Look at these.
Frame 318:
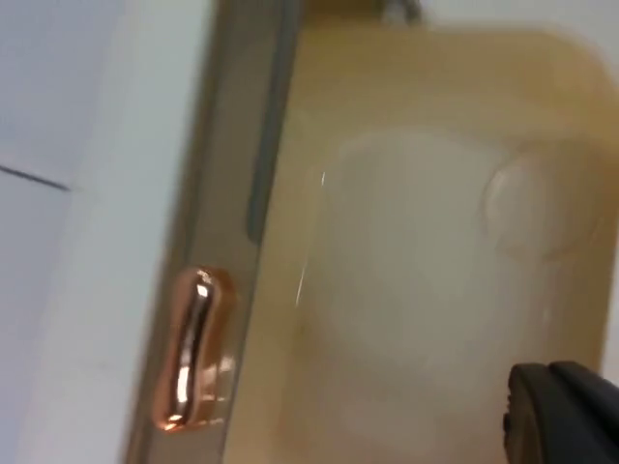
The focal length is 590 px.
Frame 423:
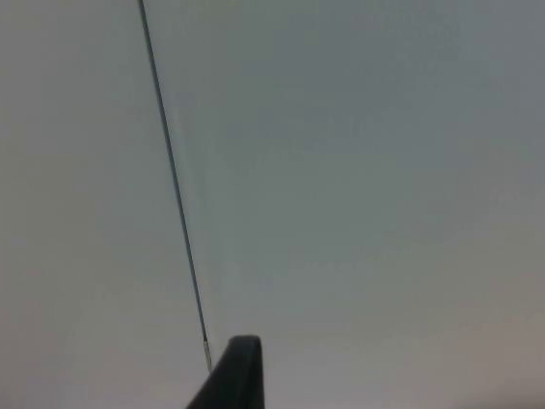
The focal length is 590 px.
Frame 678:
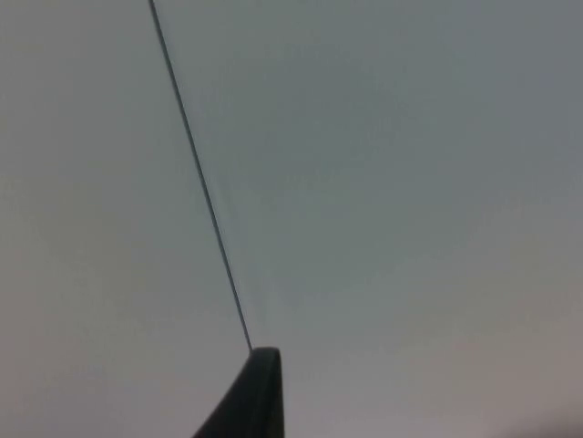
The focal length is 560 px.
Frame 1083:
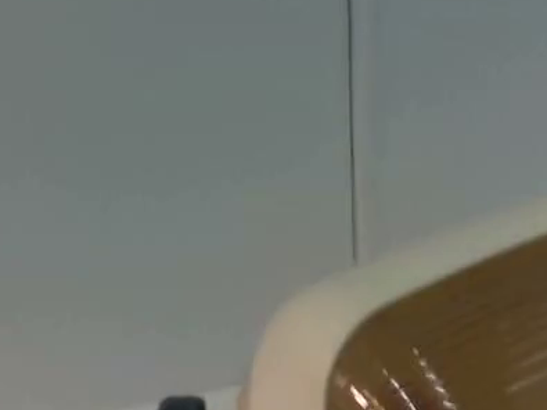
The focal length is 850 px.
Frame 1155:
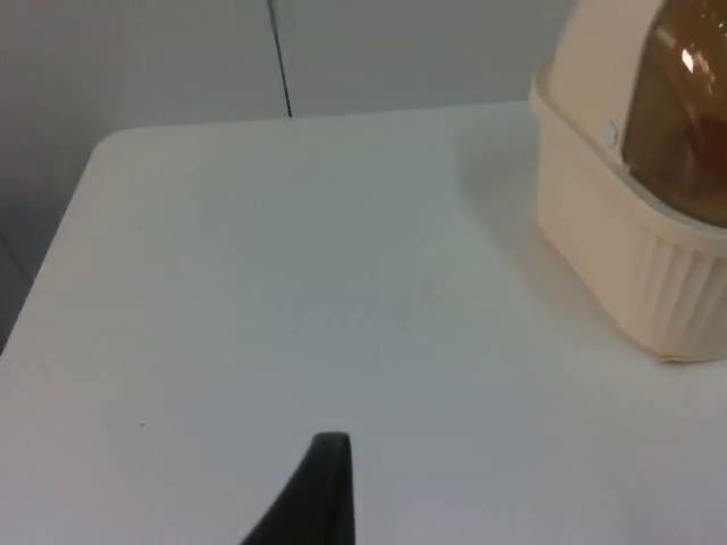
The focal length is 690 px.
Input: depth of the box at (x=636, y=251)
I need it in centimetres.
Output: approx. 46.9 cm
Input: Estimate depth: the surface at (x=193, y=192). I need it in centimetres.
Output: approx. 69.3 cm
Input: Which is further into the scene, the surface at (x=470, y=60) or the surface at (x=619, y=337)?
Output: the surface at (x=470, y=60)
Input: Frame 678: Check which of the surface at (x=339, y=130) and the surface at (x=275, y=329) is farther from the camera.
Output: the surface at (x=275, y=329)
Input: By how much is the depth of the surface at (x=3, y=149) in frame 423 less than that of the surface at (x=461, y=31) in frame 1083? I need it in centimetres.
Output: 28.8 cm
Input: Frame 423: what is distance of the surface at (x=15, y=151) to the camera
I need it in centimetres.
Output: approx. 50.8 cm
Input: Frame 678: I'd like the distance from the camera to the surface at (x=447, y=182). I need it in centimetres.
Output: approx. 54.2 cm
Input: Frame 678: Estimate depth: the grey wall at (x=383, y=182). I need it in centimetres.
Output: approx. 53.8 cm
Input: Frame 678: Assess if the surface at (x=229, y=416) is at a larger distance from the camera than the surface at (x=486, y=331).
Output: nope
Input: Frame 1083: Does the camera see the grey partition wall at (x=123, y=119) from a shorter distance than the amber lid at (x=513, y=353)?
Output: nope
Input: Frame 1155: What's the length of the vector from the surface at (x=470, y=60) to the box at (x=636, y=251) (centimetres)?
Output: approx. 35.8 cm
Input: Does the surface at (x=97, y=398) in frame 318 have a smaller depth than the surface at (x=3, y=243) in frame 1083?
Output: yep
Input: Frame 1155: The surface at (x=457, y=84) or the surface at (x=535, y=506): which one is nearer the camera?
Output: the surface at (x=535, y=506)
